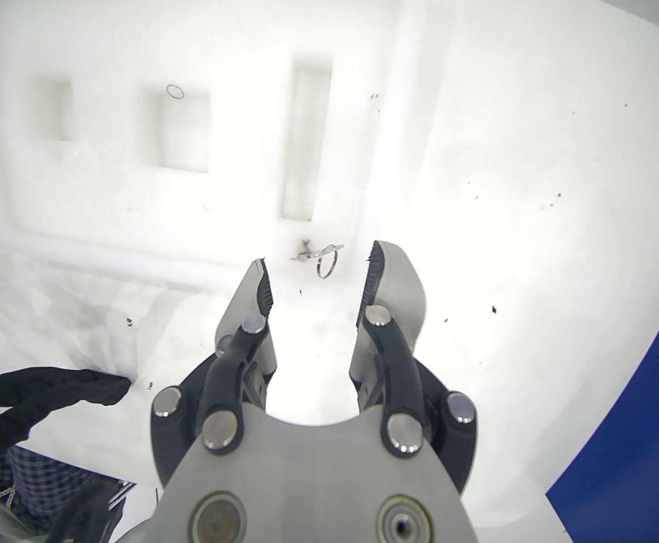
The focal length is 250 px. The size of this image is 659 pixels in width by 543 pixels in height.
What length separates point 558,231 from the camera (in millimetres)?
187

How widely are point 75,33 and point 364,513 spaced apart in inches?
10.84

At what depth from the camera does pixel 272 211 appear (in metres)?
0.172

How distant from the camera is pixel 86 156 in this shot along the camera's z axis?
0.165 meters

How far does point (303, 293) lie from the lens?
0.220 m

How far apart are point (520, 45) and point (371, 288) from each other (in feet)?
0.670

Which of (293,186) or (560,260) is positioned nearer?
(293,186)

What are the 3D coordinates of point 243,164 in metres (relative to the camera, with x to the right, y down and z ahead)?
(-0.051, -0.065, 0.163)

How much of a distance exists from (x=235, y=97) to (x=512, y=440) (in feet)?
1.412

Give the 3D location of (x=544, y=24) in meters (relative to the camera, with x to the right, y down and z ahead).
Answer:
(0.155, -0.163, 0.142)

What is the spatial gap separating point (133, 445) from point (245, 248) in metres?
0.336

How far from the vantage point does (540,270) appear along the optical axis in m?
0.198

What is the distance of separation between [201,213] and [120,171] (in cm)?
6.3

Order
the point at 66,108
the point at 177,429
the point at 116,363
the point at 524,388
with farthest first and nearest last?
the point at 116,363, the point at 524,388, the point at 66,108, the point at 177,429

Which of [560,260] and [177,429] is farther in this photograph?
[560,260]

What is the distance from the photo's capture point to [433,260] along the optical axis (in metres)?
0.202

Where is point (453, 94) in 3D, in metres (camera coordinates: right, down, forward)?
(0.093, -0.117, 0.161)

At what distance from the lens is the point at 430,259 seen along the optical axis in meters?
0.202

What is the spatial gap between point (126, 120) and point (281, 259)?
0.140 meters

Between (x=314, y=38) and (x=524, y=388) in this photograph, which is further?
(x=524, y=388)

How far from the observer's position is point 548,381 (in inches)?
9.17

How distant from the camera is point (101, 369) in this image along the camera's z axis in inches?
10.43

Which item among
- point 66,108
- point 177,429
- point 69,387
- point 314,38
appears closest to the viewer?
point 177,429
